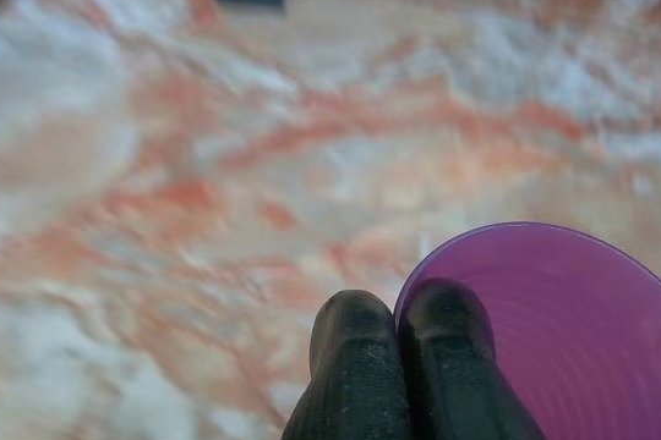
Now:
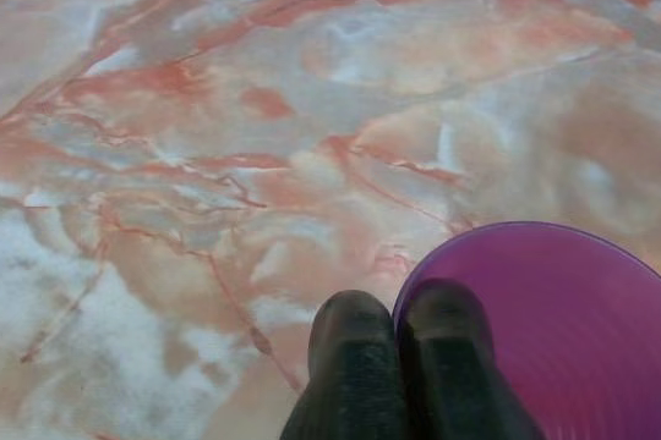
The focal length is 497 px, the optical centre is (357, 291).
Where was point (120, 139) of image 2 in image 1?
[154, 246]
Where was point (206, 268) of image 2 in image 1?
[229, 356]
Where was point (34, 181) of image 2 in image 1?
[81, 282]
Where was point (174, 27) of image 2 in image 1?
[198, 152]
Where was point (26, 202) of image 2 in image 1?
[74, 299]
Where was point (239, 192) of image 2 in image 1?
[255, 291]
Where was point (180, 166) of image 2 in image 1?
[205, 269]
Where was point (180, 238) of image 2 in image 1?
[207, 331]
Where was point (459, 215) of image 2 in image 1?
hidden
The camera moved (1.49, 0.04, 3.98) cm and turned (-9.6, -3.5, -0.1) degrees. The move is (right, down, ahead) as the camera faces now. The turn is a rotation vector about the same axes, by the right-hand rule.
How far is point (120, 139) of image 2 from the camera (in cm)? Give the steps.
Same point in image 1: (154, 246)
Lens distortion: small
Without the rotation = (154, 246) rotated by (9.6, 3.5, 0.1) degrees = (183, 162)
Parallax in x = 183 − 120 = 63 px
Pixels from centre = 183 − 357 = -174 px
Depth = (focal length × move right − pixels from centre × move ahead) ÷ parallax = (497 × 1.49 − (-174) × 3.98) ÷ 63 = (740.53 − (-692.52)) ÷ 63 = 1433.05 ÷ 63 = 22.7 cm
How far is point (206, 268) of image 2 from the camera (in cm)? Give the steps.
Same point in image 1: (229, 356)
Lens distortion: small
Without the rotation = (229, 356) rotated by (9.6, 3.5, 0.1) degrees = (262, 272)
Parallax in x = 262 − 206 = 56 px
Pixels from centre = 262 − 357 = -95 px
Depth = (focal length × move right − pixels from centre × move ahead) ÷ parallax = (497 × 1.49 − (-95) × 3.98) ÷ 56 = (740.53 − (-378.1)) ÷ 56 = 1118.63 ÷ 56 = 20.0 cm
